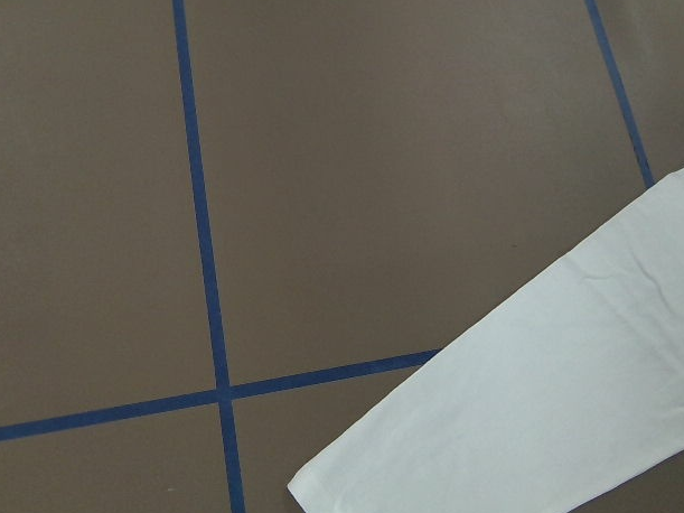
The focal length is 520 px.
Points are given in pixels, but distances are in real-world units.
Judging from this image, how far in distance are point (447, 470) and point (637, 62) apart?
42.8 cm

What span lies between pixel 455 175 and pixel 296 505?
0.30m

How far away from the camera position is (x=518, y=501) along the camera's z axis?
0.40 meters

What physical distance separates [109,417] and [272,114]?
10.94 inches

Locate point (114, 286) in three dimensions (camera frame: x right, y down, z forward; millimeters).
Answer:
(-179, 23, 411)

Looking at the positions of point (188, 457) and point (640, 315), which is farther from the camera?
point (640, 315)

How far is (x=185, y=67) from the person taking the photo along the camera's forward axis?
1.516ft

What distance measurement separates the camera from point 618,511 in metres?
0.41

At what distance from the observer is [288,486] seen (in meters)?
0.39

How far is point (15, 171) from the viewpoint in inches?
16.74

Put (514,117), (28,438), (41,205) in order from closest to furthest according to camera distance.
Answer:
(28,438), (41,205), (514,117)

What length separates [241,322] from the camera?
0.41 metres

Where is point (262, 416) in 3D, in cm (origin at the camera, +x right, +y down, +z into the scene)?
(-6.1, 12.2, 39.9)

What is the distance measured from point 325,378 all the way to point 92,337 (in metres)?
0.18

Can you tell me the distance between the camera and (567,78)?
1.628 feet

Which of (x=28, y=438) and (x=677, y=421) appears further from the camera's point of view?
(x=677, y=421)

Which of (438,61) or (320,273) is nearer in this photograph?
(320,273)

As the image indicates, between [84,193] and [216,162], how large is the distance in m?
0.11

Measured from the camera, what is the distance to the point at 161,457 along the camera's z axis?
38.5 centimetres

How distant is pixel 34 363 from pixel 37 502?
9.9cm

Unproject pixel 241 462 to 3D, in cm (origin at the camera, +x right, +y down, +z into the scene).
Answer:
(-7.5, 15.4, 39.0)

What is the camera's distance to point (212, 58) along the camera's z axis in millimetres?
467

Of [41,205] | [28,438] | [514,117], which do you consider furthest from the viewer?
[514,117]
